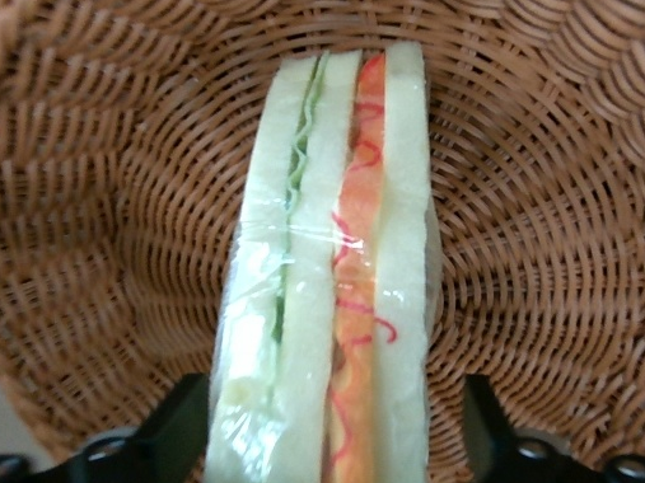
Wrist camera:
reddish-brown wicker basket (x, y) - [578, 172]
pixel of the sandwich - [333, 299]
